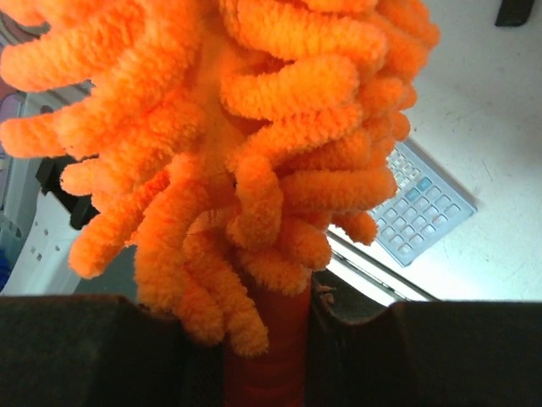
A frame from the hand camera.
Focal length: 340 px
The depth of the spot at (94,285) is 46.3 cm.
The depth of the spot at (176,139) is 6.4 cm.
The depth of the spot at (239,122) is 7.0 cm.
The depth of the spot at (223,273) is 7.2 cm.
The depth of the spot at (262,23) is 6.1 cm.
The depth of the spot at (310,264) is 7.3 cm.
